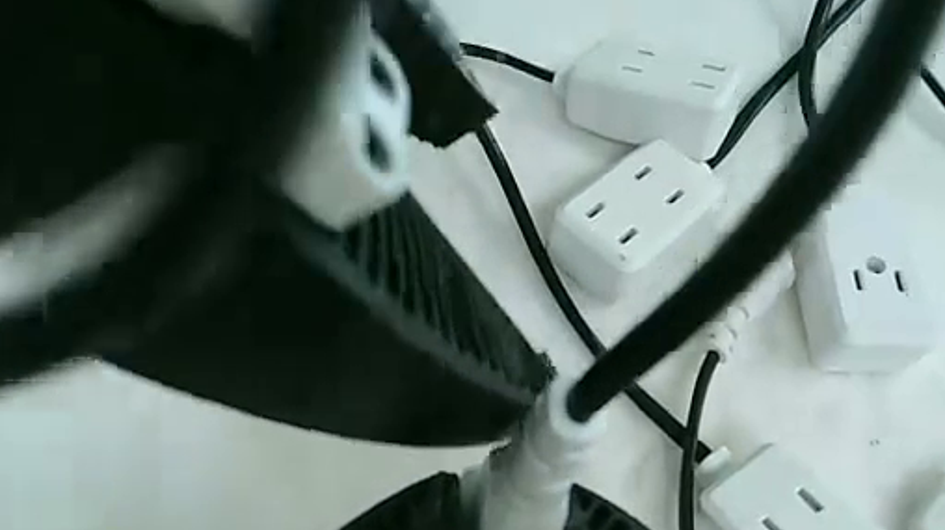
> Give your best guess for how wide the white plug seen at x=637, y=93 is.
2.9 cm.
> Give the true size of the white plug seen at x=637, y=93 along its longest axis.
5.2 cm.
